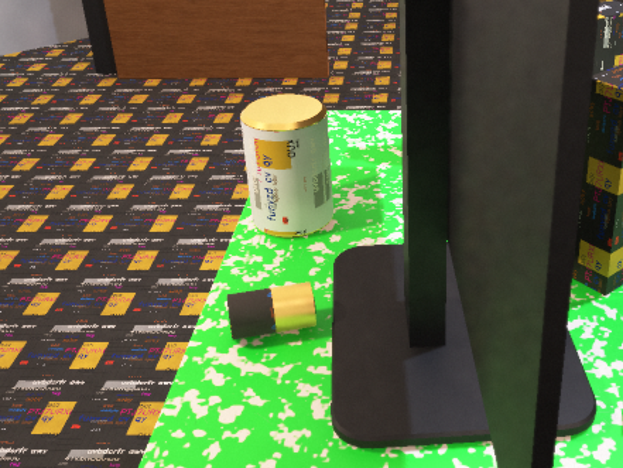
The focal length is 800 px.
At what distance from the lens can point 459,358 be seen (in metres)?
0.546

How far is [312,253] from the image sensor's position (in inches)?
27.23

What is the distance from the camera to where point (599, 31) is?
26.90 inches

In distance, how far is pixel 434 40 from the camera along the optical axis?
445 mm

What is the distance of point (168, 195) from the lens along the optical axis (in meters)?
2.286

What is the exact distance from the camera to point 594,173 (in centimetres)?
57.1

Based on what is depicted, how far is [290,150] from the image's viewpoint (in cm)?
66.7

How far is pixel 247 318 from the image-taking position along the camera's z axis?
0.582m

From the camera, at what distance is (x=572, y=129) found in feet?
0.702

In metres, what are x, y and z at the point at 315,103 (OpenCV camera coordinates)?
(0.003, -0.113, 0.692)

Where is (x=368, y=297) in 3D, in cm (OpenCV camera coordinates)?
(4.3, 4.8, 61.5)

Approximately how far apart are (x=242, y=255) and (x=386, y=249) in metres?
0.125

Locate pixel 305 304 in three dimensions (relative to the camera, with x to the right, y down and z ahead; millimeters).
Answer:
(-4, 51, 586)
